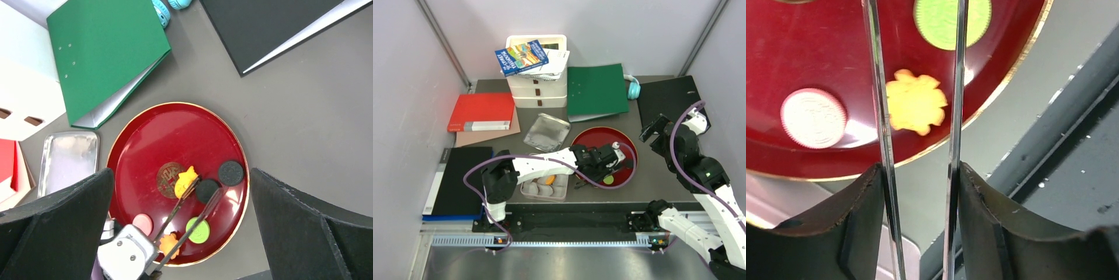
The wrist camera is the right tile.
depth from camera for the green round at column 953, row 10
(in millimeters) 169 millimeters
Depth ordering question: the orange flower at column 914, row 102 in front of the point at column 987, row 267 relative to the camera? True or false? False
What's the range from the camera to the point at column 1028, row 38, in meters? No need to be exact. 0.16 meters
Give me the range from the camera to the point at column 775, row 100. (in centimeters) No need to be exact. 20 centimeters
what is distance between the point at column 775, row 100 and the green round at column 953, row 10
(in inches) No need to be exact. 5 inches
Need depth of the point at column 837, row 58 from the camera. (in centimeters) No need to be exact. 19 centimeters
